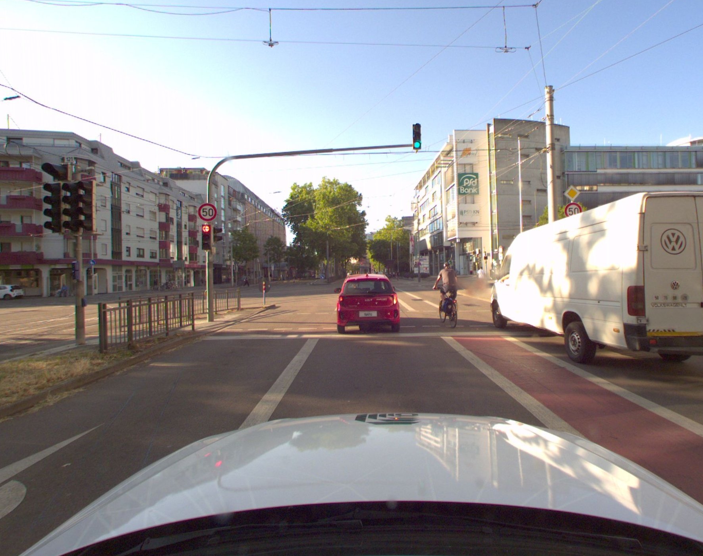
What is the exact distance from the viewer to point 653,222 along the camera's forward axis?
475cm

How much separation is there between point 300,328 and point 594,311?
739 cm

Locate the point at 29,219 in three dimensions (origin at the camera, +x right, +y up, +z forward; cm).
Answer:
(-3328, 603, 4297)

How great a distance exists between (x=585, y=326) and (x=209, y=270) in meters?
80.0

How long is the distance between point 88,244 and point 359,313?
44275mm

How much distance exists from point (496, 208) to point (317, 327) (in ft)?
181

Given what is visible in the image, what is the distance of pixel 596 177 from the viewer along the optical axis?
59896 mm

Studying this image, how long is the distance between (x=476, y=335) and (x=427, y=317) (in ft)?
11.8

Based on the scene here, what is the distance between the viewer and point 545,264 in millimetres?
7360

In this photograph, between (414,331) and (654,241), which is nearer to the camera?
(654,241)

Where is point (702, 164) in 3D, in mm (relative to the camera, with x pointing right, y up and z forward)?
(59428, 18858, 59879)

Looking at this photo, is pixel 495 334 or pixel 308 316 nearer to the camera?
pixel 495 334

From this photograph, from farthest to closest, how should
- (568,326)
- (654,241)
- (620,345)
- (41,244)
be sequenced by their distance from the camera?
1. (41,244)
2. (568,326)
3. (620,345)
4. (654,241)

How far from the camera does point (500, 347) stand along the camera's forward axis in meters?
7.64

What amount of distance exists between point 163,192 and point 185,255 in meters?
13.0

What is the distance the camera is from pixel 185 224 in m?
69.5

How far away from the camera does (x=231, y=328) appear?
11354mm

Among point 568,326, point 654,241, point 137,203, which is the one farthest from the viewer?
point 137,203

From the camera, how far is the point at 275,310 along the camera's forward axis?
16490mm

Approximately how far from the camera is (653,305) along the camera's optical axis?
4682 millimetres

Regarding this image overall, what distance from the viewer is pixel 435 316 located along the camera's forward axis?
42.0ft

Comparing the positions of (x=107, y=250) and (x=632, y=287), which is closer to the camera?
(x=632, y=287)

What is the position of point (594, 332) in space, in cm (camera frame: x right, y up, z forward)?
(378, -84, 569)
